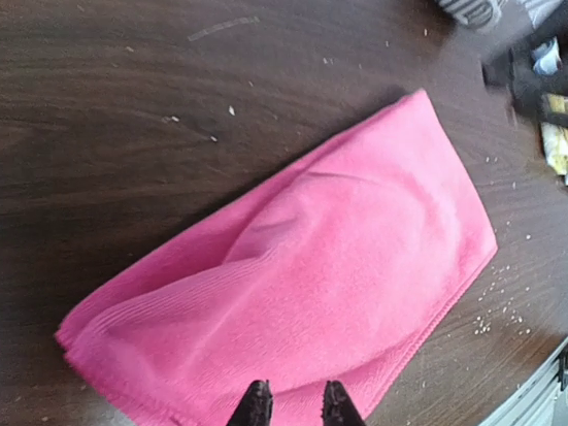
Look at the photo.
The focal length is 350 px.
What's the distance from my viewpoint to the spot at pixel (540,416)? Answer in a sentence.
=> The camera is 34.0cm from the spot at pixel (540,416).
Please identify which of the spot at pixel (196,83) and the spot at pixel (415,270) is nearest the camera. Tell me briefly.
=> Looks like the spot at pixel (196,83).
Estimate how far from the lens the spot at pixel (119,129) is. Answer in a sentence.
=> I'd say 16.4cm.
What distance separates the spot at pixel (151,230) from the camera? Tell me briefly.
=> Looks like 16.5cm.
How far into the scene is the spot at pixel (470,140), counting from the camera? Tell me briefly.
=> 31.4cm from the camera.
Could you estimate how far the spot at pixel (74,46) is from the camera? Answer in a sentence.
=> The depth is 15.5cm.
